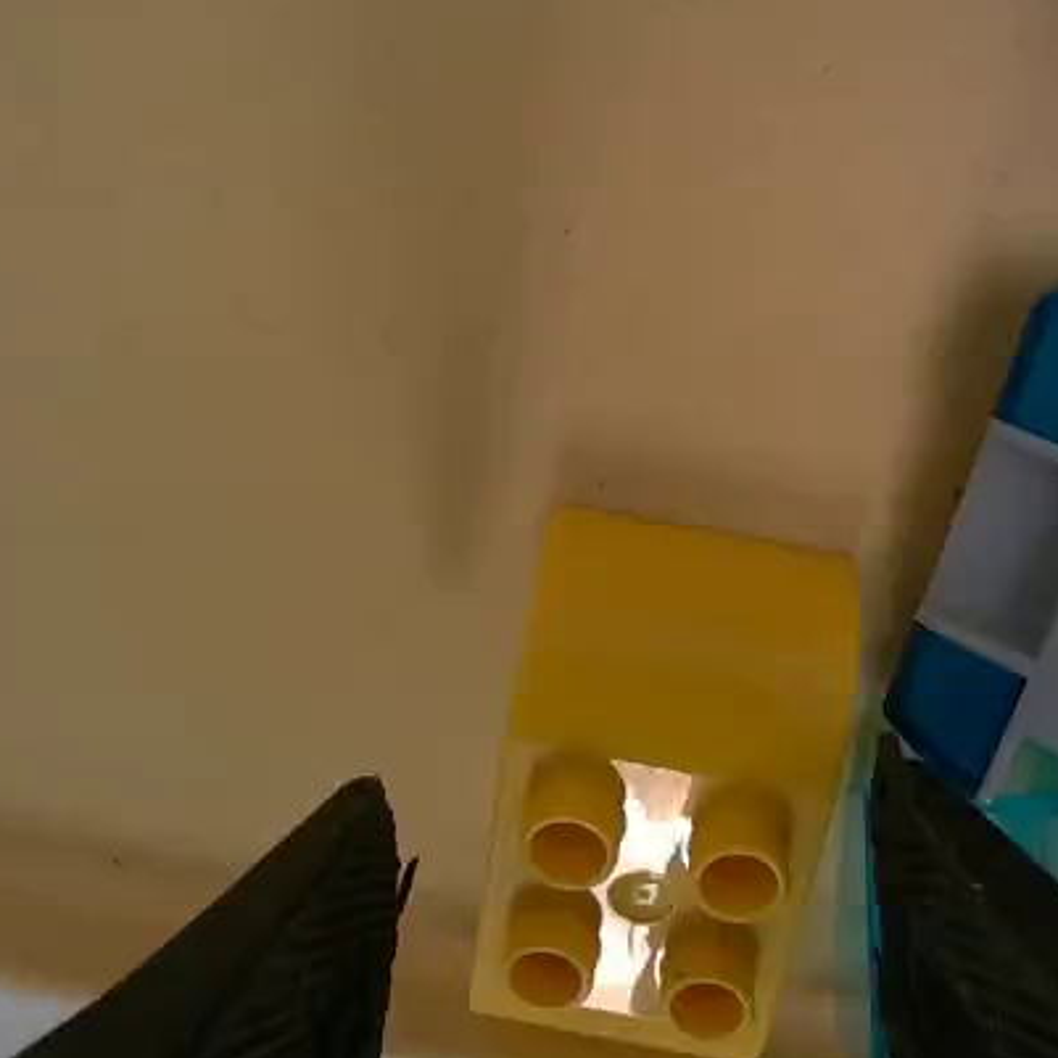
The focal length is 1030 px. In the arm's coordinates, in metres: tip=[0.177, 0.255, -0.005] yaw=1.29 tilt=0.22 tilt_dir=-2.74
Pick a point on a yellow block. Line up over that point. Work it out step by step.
Yellow block: at (692, 642)
Where the gripper would land: (640, 801)
Offset right in the picture ≈ 0.004 m
Offset up in the picture ≈ 0.015 m
Picture right, in the arm's axes = (cos(yaw), sin(yaw)) = (cos(1.29), sin(1.29)) = (0.277, 0.961)
Picture up, in the arm's axes = (-sin(yaw), cos(yaw)) = (-0.961, 0.277)
Move = offset right * picture right + offset up * picture up = 0.004 * (0.277, 0.961) + 0.015 * (-0.961, 0.277) = (-0.013, 0.008) m
Target = tip + move = (0.177, 0.255) + (-0.013, 0.008) = (0.164, 0.263) m
Length of the move = sqrt((-0.013)^2 + 0.008^2) = 0.015 m
Lined up before the move (within 0.02 m)? 0.015 < 0.02, so yes
